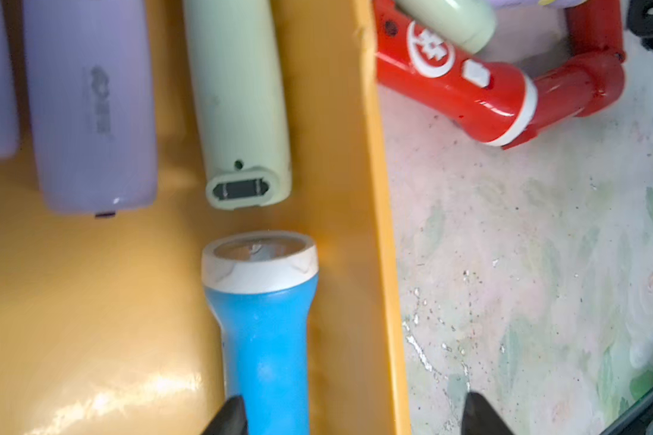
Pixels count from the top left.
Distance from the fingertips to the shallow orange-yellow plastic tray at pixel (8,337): thirteen centimetres.
